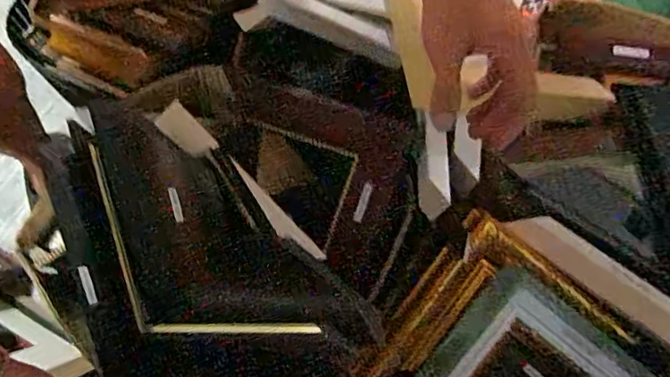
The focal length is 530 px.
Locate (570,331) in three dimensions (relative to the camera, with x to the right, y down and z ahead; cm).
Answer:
(21.5, 13.3, 51.6)

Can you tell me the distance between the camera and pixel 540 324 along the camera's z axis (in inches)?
20.22

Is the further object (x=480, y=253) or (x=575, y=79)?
(x=575, y=79)

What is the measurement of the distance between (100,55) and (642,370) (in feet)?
2.252

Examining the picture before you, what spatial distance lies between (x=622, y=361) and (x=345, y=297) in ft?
0.855

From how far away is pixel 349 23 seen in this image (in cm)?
57.0

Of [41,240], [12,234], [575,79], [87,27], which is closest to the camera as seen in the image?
[41,240]

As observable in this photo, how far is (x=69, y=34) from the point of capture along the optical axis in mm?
648

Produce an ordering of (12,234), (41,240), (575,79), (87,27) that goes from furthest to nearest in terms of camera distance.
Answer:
(12,234), (87,27), (575,79), (41,240)

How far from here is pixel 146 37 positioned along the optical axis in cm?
68.9

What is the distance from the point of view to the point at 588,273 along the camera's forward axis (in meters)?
0.518

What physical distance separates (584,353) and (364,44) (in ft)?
1.201

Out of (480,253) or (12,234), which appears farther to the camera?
(12,234)

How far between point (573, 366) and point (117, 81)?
23.91 inches

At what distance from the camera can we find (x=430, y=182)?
0.490m

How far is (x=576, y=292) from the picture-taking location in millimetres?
526

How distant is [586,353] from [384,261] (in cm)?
20.4

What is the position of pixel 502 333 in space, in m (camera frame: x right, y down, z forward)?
(0.153, 0.135, 0.512)

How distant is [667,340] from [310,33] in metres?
0.446

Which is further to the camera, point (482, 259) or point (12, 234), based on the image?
point (12, 234)

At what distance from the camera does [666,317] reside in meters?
0.507

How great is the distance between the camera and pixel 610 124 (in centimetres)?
57.6

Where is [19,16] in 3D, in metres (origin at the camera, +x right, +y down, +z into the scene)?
(-0.441, -0.241, 0.704)
